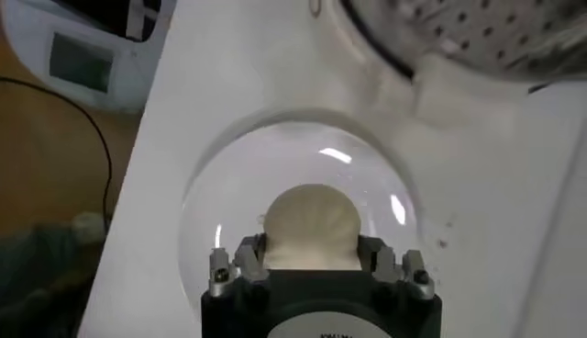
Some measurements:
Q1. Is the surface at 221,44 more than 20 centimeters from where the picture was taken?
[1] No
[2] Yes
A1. 2

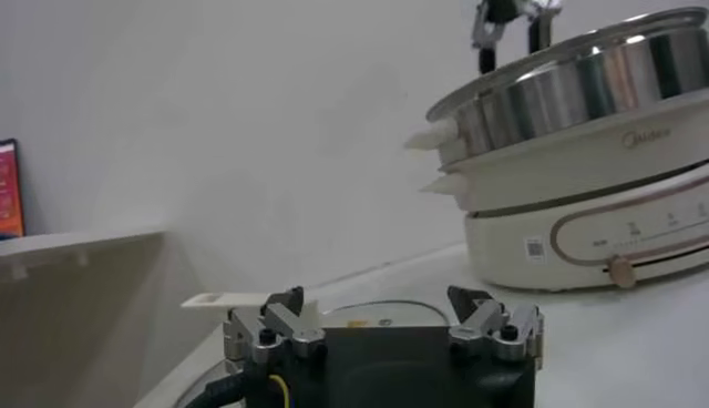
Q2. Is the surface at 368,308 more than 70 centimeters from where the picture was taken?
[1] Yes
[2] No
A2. 2

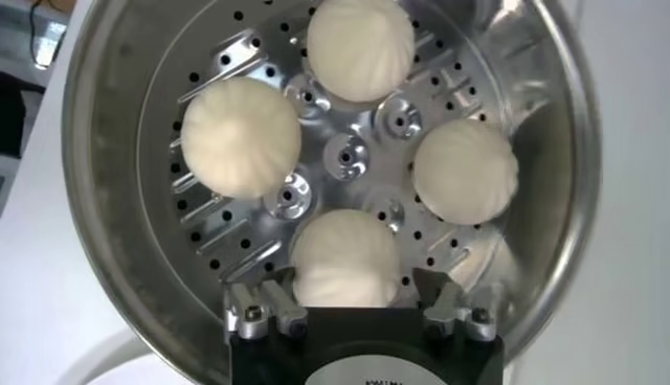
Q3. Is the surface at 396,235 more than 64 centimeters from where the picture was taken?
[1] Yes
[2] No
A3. 2

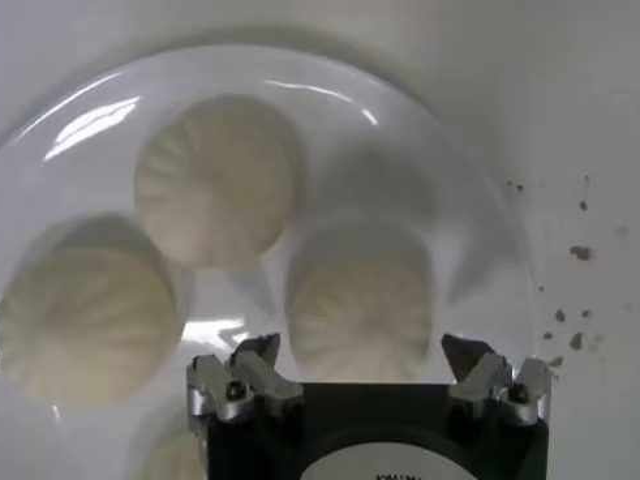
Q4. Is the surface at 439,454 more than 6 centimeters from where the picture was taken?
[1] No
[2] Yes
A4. 2

